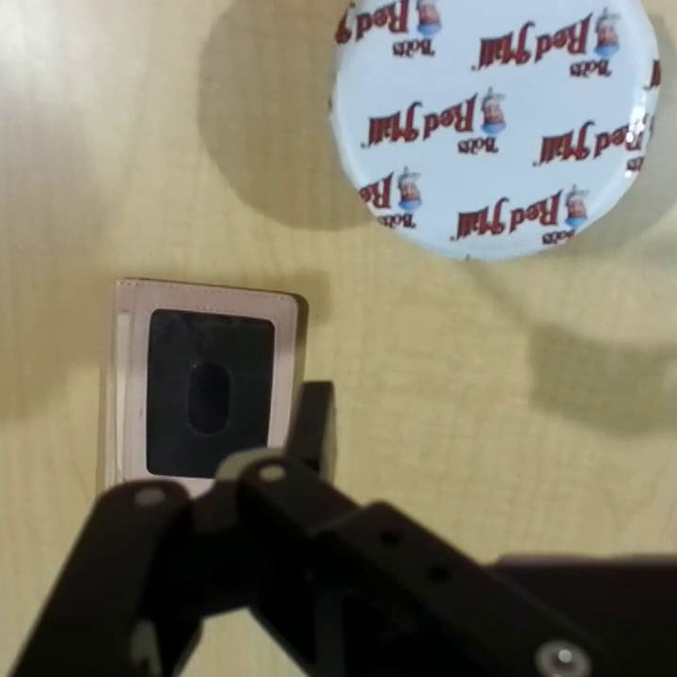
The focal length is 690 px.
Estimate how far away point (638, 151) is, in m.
0.201
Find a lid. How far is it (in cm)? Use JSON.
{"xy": [498, 90], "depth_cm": 19.6}
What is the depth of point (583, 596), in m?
0.089
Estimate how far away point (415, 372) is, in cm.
30.7
